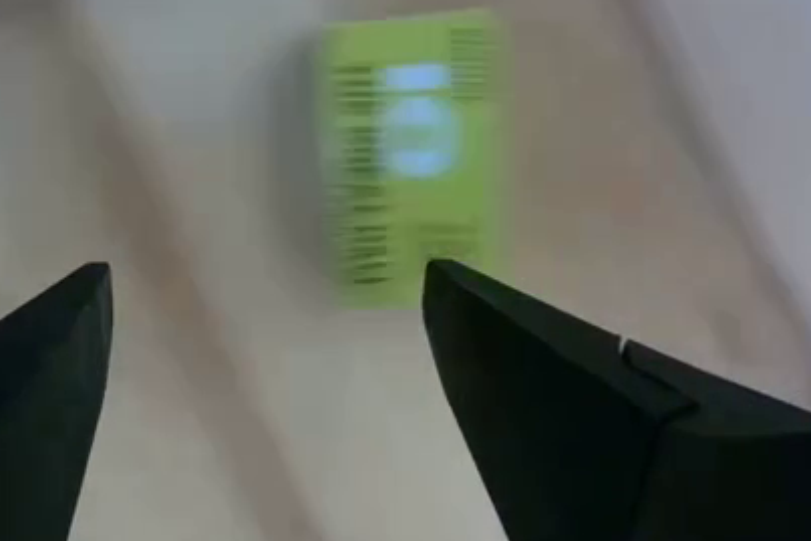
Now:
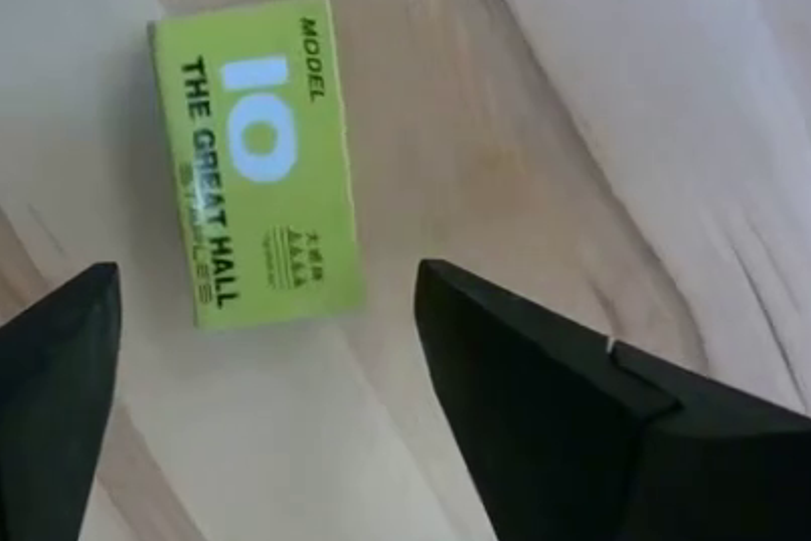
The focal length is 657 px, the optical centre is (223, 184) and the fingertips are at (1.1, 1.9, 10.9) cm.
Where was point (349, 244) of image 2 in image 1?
[494, 240]
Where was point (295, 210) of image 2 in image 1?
[444, 205]
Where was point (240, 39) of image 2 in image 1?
[405, 46]
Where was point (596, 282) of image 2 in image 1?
[718, 306]
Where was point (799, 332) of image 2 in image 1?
out of view
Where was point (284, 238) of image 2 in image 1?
[435, 230]
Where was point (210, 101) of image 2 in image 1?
[372, 101]
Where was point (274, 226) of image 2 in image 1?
[426, 218]
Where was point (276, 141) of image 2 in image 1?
[431, 141]
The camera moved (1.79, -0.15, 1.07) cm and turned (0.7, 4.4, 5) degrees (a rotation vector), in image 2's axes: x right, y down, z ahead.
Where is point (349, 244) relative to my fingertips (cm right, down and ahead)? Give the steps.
Same point in image 1: (494, 240)
Lens distortion: small
Corrected for the turn = (494, 240) rotated by (-0.7, -4.4, -5) degrees = (441, 225)
Shift in x = 441 - 349 = 92 px
Pixels from centre = 441 - 223 = 218 px
Depth = (focal length * move right - pixels from centre * move ahead) / shift = (657 * 1.79 - 218 * 1.07) / 92 = (1176.03 - 233.26) / 92 = 942.77 / 92 = 10.2 cm
Right of the camera = (x - centre x) * depth / focal length = (349 - 223) * 10.2 / 657 = 2.0 cm
Down from the camera = (y - centre y) * depth / focal length = (244 - 184) * 10.2 / 657 = 0.9 cm
Offset = (right, down, depth) - fingertips = (2.0, 0.9, 10.2) - (1.1, 1.9, 10.9) = (0.9, -1.0, -0.7) cm
Between the fingers? maybe
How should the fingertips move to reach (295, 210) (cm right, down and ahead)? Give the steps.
Same point in image 1: (444, 205)
Lens distortion: small
Corrected for the turn = (444, 205) rotated by (-0.7, -4.4, -5) degrees = (391, 196)
Shift in x = 391 - 295 = 96 px
Pixels from centre = 391 - 223 = 168 px
Depth = (focal length * move right - pixels from centre * move ahead) / shift = (657 * 1.79 - 168 * 1.07) / 96 = (1176.03 - 179.76) / 96 = 996.27 / 96 = 10.4 cm
Right of the camera = (x - centre x) * depth / focal length = (295 - 223) * 10.4 / 657 = 1.1 cm
Down from the camera = (y - centre y) * depth / focal length = (210 - 184) * 10.4 / 657 = 0.4 cm
Offset = (right, down, depth) - fingertips = (1.1, 0.4, 10.4) - (1.1, 1.9, 10.9) = (0.0, -1.5, -0.5) cm
Between the fingers? maybe
